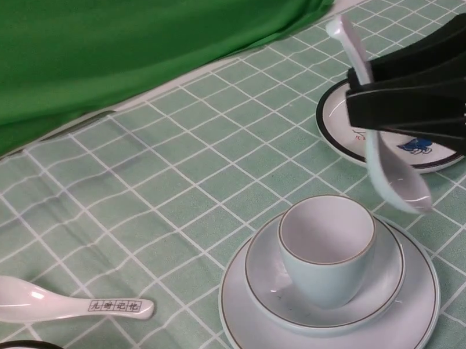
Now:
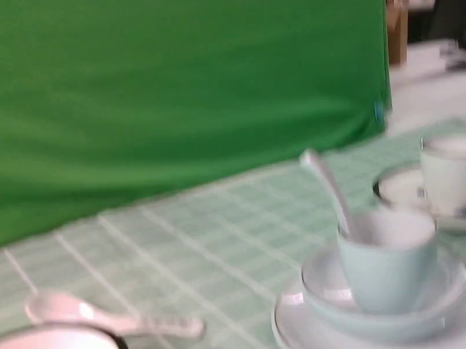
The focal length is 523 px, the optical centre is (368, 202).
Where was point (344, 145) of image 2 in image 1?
[287, 27]
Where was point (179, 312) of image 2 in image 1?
[129, 286]
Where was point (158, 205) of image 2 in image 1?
[87, 129]
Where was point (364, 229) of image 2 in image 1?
[303, 227]
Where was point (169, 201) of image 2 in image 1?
[99, 123]
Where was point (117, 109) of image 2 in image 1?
[22, 33]
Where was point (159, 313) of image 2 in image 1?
[110, 290]
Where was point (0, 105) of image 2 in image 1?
out of view
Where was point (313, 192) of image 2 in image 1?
[254, 110]
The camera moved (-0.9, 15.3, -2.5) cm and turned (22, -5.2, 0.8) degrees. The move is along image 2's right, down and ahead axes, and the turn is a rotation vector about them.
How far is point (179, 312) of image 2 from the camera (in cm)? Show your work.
In image 1: (129, 286)
Lens distortion: small
Corrected for the turn = (129, 286) rotated by (-22, 5.2, -0.8) degrees = (157, 513)
Disparity in y = 513 - 312 = 201 px
Pixels from centre = 513 - 202 = 311 px
Depth = (focal length * move down - pixels from centre * move ahead) / disparity = (523 * 15.3 - 311 * (-2.5)) / 201 = (8001.9 - (-777.5)) / 201 = 8779.4 / 201 = 43.7 cm
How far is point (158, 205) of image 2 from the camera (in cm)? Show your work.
In image 1: (87, 129)
Lens distortion: small
Corrected for the turn = (87, 129) rotated by (-22, 5.2, -0.8) degrees = (141, 335)
Disparity in y = 335 - 205 = 130 px
Pixels from centre = 335 - 202 = 133 px
Depth = (focal length * move down - pixels from centre * move ahead) / disparity = (523 * 15.3 - 133 * (-2.5)) / 130 = (8001.9 - (-332.5)) / 130 = 8334.4 / 130 = 64.1 cm
